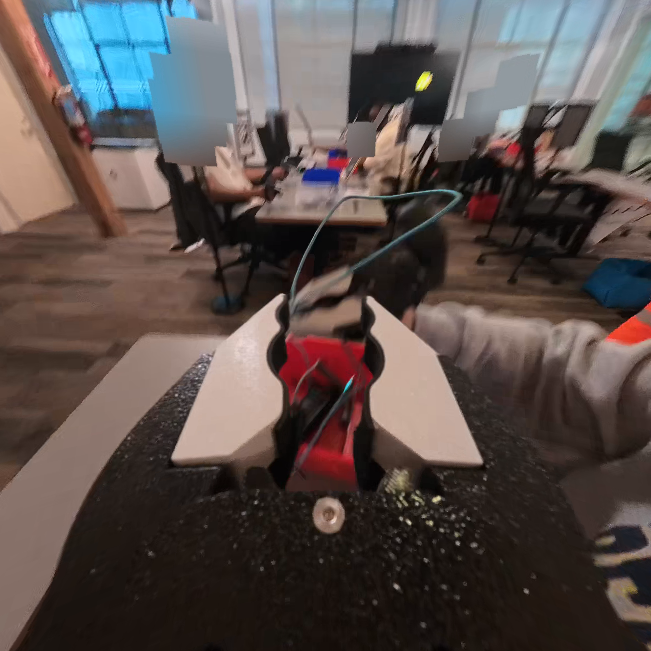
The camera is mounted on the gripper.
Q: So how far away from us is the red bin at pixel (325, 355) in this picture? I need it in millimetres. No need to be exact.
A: 530 millimetres
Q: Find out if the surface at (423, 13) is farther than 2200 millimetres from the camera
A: yes
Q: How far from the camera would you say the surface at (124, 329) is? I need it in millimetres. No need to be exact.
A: 1797 millimetres
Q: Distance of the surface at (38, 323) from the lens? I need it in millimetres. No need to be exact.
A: 1834 millimetres
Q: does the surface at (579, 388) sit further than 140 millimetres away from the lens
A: yes
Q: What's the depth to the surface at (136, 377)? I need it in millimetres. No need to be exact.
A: 575 millimetres
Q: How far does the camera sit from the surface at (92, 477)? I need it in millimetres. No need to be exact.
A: 419 millimetres
